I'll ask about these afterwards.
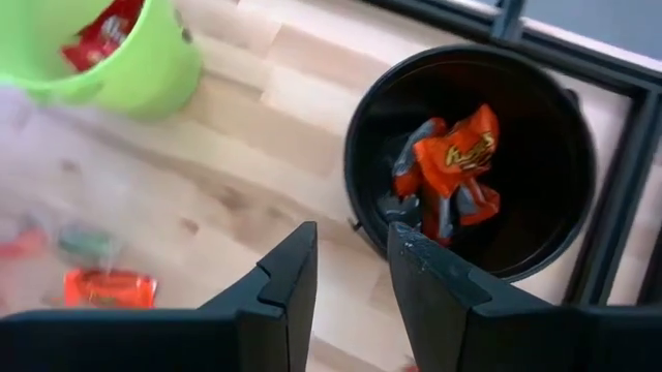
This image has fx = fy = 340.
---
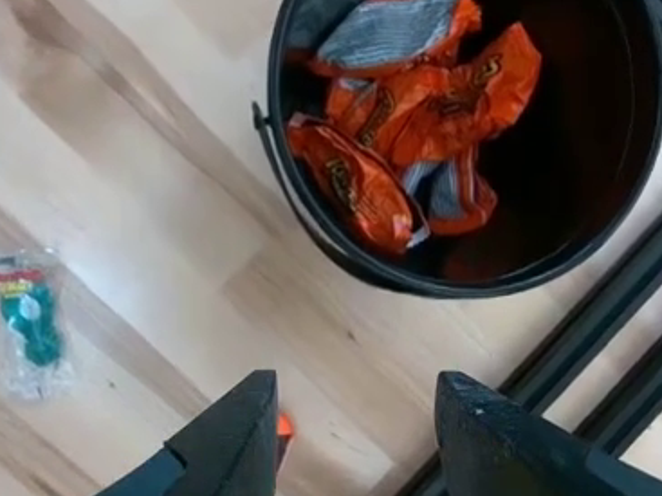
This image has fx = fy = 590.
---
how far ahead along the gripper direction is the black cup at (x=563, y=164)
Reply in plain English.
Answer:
The black cup at (x=563, y=164) is 0.170 m ahead.
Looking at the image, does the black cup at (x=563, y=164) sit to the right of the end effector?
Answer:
yes
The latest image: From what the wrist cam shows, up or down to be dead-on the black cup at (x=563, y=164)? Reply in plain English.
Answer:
Go up.
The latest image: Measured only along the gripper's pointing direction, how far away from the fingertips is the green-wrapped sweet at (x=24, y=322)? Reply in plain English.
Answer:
Estimated 0.170 m.
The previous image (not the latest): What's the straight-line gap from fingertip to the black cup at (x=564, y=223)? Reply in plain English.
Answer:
The fingertips are 0.152 m from the black cup at (x=564, y=223).
